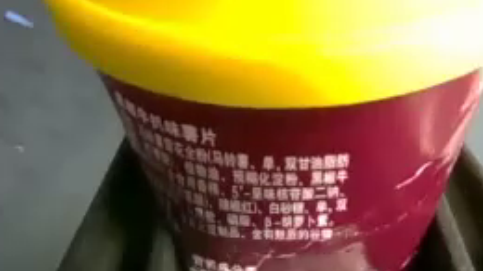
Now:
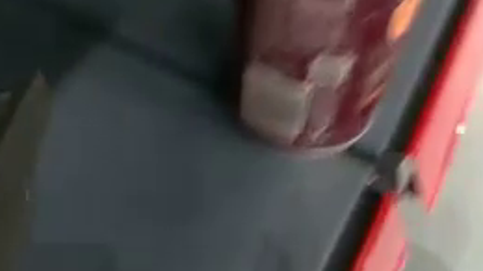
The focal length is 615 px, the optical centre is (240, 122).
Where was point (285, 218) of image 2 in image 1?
out of view
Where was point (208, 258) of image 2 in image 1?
out of view
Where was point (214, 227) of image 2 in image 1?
out of view
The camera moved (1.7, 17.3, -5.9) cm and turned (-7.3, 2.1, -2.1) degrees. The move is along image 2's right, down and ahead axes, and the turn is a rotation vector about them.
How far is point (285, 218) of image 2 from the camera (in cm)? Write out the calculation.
In image 1: out of view, so can't triangulate
Estimated depth ≈ 23.6 cm
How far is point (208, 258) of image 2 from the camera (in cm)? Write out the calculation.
In image 1: out of view, so can't triangulate
Estimated depth ≈ 22.6 cm
